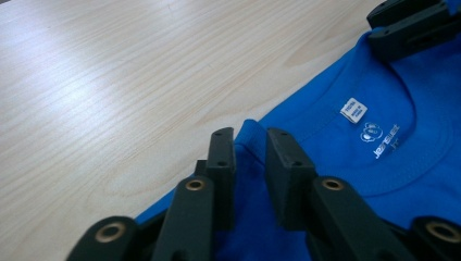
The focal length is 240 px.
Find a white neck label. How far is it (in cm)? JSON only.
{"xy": [352, 109], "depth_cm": 14.4}
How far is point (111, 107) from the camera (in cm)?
17.7
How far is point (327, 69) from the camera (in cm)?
16.6
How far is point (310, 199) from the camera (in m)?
0.072
